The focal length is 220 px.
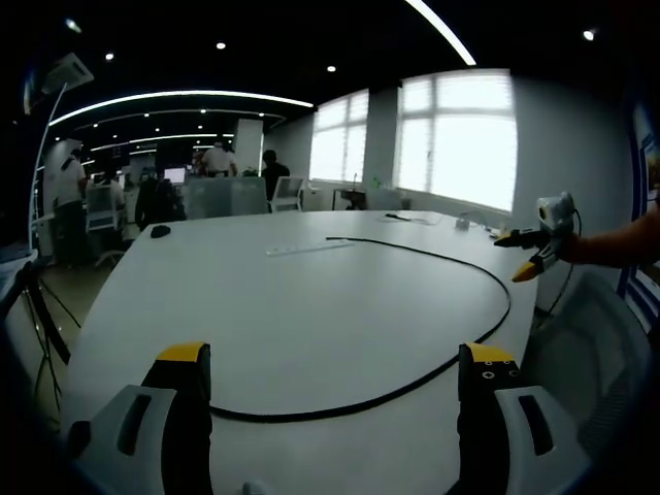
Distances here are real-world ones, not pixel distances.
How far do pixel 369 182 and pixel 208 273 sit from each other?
3.421 metres

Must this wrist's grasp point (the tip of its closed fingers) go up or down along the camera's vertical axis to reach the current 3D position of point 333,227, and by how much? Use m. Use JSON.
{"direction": "up", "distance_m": 0.152}

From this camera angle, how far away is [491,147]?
71.49 inches

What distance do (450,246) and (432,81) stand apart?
288.1cm

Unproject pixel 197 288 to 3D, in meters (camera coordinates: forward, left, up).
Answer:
(0.356, 0.261, -0.074)

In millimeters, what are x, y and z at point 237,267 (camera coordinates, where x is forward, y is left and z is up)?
(468, 221, -42)

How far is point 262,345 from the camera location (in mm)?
252

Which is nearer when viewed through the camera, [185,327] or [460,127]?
[185,327]

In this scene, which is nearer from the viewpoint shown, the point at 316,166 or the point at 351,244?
the point at 351,244

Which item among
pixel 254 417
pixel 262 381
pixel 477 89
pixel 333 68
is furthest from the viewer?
pixel 333 68

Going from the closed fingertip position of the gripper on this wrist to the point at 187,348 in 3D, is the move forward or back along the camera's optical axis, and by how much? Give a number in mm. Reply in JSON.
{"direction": "back", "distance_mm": 34}

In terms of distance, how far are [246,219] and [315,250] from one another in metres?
0.509

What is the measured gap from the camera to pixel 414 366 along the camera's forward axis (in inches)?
9.20

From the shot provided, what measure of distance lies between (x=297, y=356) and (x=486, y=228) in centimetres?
182.7

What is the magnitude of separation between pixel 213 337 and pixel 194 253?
0.366 meters

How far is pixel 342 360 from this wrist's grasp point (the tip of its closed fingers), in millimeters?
150

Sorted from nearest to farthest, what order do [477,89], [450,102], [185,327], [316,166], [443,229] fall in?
1. [185,327]
2. [443,229]
3. [477,89]
4. [450,102]
5. [316,166]

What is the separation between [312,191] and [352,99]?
6.914 feet

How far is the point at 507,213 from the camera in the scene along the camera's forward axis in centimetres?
180.3

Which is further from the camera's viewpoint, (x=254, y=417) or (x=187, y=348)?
(x=254, y=417)

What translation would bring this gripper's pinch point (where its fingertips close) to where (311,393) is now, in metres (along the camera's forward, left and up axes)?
(0.076, 0.026, -0.092)

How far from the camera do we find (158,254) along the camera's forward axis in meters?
0.476

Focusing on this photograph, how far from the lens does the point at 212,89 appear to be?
302.1cm

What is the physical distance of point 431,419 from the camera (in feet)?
0.513

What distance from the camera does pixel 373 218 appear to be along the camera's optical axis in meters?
1.264

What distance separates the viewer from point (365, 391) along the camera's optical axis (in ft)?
0.652

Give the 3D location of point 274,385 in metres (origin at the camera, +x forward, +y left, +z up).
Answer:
(0.196, 0.064, -0.146)
